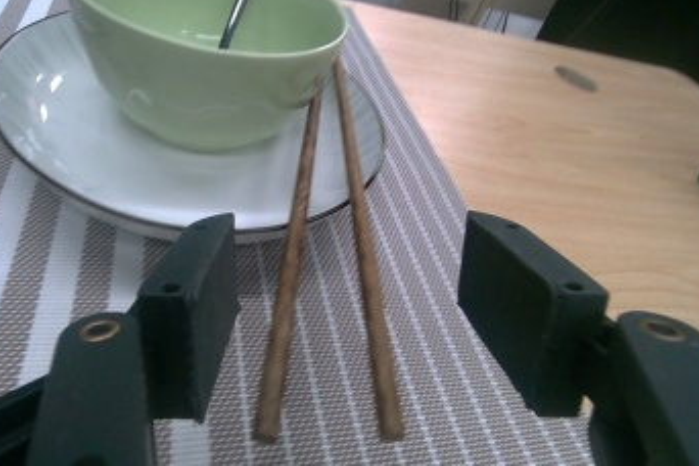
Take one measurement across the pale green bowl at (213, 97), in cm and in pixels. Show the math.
Real span ≈ 9.6 cm
Edge pixels: (92, 63), (332, 63)
Apparent span = 332 - 92 = 240 px
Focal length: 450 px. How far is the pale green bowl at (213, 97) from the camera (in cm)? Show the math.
Distance = focal length × real span / apparent span = 450 × 9.6 / 240 = 18.0 cm
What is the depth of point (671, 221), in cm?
31.1
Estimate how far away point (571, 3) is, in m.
1.304
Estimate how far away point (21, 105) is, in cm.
18.7
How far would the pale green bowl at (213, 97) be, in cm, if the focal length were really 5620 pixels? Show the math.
Distance = focal length × real span / apparent span = 5620 × 9.6 / 240 = 224.8 cm
